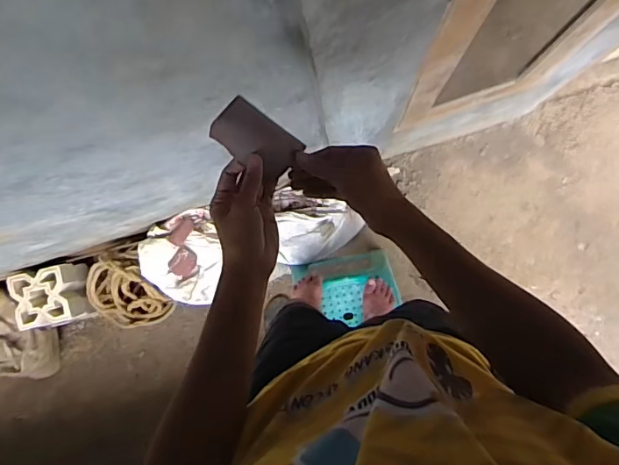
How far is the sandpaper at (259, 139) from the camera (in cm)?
55.9
